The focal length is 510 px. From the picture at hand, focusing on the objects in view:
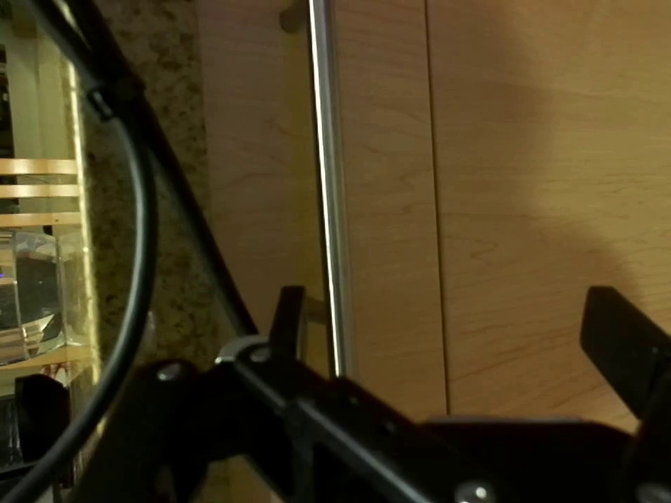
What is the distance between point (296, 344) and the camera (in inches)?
4.99

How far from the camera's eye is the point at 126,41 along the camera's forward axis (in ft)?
0.538

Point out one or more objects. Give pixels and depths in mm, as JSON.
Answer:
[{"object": "long metal bar handle", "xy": [326, 175], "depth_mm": 201}, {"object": "wooden door panel", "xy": [599, 140], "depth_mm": 332}]

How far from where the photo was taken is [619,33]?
345 millimetres

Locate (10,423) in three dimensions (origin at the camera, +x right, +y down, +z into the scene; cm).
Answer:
(-43.1, 22.9, 69.3)

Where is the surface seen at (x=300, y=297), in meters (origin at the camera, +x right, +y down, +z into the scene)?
(-0.010, 0.013, 0.146)

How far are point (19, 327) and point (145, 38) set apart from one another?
0.463m

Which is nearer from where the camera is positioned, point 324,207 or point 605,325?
point 605,325

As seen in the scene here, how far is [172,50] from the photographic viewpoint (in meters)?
0.171

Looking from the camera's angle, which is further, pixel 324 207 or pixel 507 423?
pixel 324 207

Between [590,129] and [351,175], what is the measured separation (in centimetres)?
18.5

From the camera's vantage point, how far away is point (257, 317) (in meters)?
0.216

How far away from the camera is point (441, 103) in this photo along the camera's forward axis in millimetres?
268

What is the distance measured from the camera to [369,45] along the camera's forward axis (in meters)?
0.246

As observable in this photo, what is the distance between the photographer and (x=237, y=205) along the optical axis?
8.39 inches

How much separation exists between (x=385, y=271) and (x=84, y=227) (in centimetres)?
13.6

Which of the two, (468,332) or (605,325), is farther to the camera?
(468,332)

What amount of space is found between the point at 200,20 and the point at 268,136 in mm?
51
